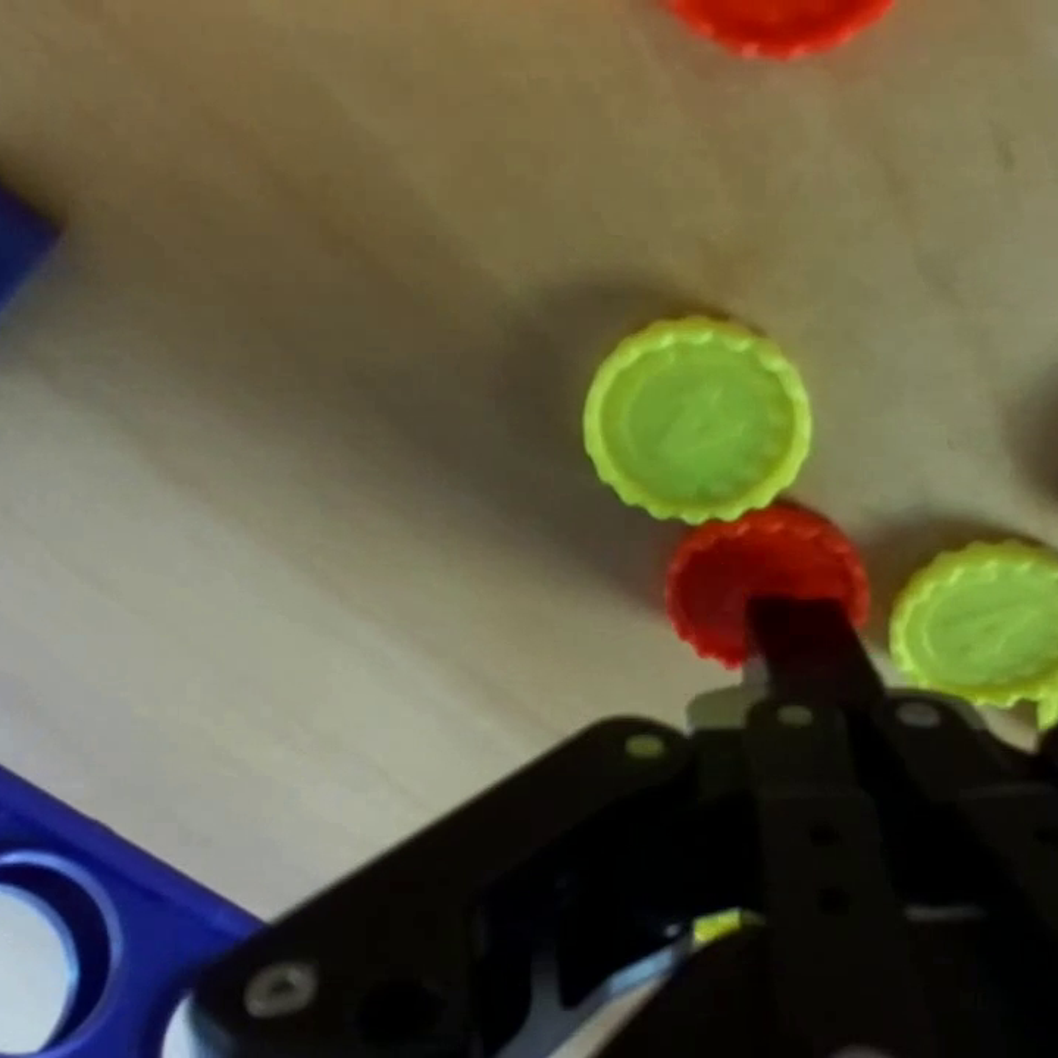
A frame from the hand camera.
Query: How far from the camera would you say the red circle located at x=716, y=581 is?
Result: 6.6 in
Query: I'm curious how wide the yellow circle located at x=698, y=420 is.
Result: 1.3 in
Query: How far away does the yellow circle located at x=698, y=420 sit from the point where this was shot?
Result: 6.0 in
Query: distance the yellow circle located at x=698, y=420 and the red circle located at x=716, y=581
Result: 1.1 in
